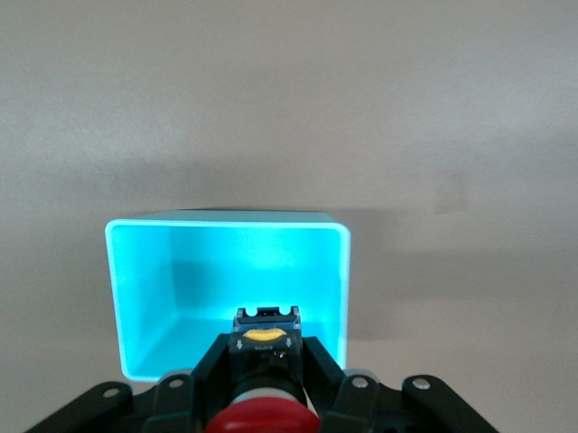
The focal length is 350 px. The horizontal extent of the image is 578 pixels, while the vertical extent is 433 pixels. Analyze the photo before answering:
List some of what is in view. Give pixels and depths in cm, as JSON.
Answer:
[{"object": "red button", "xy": [261, 420], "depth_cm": 9.7}]

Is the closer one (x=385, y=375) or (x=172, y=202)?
(x=172, y=202)

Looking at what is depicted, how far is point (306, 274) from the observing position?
0.276m

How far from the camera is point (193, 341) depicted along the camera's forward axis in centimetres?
26.4

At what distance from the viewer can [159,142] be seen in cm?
26.4

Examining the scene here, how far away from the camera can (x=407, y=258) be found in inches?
10.68

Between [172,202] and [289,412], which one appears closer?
[289,412]

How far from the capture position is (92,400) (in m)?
0.106

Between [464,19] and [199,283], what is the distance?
273 millimetres

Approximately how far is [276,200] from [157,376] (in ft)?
0.477

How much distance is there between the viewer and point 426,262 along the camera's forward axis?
271mm

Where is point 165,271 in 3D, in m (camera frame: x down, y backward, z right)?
(0.040, -0.272, -0.098)

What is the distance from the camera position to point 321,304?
28.0 cm

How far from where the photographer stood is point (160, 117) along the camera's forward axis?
26.0cm

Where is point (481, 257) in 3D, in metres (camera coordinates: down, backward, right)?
(0.029, -0.268, 0.146)

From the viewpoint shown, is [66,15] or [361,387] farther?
[66,15]

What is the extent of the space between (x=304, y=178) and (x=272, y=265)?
73 mm

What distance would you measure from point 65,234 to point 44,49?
0.459 ft
